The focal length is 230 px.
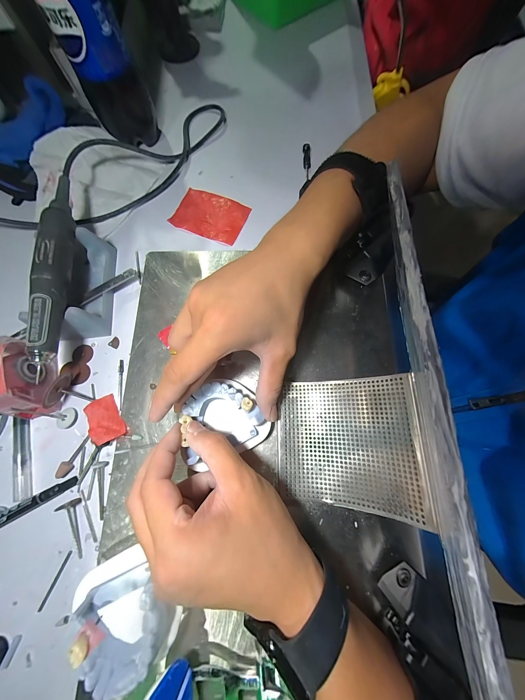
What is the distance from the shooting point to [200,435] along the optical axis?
6.72 inches

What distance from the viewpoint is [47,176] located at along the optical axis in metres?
0.274

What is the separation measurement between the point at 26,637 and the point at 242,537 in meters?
0.212

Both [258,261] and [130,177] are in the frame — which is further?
[130,177]

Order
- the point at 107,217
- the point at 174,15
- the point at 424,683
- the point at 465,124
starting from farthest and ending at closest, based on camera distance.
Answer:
the point at 174,15, the point at 107,217, the point at 465,124, the point at 424,683

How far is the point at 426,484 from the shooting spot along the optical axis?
14.6cm

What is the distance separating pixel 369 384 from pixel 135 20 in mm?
638

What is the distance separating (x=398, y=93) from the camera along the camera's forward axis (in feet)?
1.115

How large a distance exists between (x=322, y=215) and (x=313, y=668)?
26.8 centimetres

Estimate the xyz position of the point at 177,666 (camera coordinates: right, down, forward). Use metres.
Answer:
(-0.057, 0.213, 0.152)

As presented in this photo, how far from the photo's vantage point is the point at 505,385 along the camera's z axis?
204 millimetres

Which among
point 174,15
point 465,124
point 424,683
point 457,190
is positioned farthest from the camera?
point 174,15

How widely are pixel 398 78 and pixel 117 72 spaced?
1.215 ft

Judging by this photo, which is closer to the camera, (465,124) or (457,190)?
(465,124)

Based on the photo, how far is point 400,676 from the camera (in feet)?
0.426

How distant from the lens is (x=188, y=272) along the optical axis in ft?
0.848

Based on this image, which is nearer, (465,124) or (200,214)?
(465,124)

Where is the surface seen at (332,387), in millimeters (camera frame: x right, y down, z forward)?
(63, 33, 202)

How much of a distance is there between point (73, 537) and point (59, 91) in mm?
557

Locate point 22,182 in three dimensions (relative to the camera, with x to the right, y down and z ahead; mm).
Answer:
(-295, -205, 279)

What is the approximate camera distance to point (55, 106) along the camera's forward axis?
272 millimetres

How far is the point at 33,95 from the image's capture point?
0.267m

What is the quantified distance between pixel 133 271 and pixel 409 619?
35.7 centimetres
